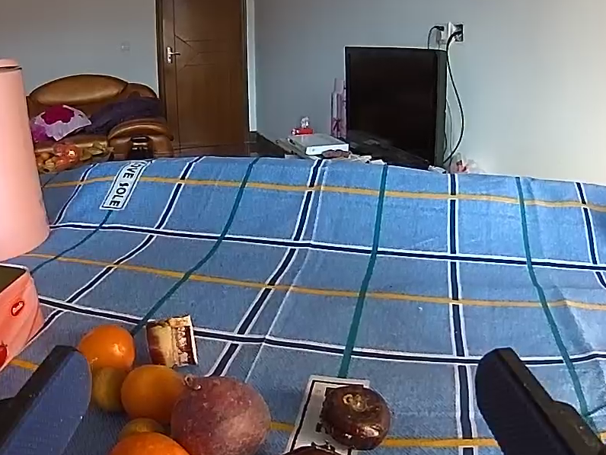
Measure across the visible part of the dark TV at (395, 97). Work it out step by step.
Physical size ≈ 42.4 cm
Endpoints: (395, 47), (395, 148)
Size in pixels = 148 - 47 = 101 px
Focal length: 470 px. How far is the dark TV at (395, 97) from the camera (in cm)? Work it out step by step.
Distance = focal length × physical size / size in pixels = 470 × 42.4 / 101 = 197.3 cm
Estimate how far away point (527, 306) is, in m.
0.340
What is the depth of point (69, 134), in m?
3.263
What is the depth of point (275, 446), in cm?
22.6
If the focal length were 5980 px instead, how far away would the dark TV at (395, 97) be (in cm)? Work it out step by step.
Distance = focal length × physical size / size in pixels = 5980 × 42.4 / 101 = 2510.4 cm
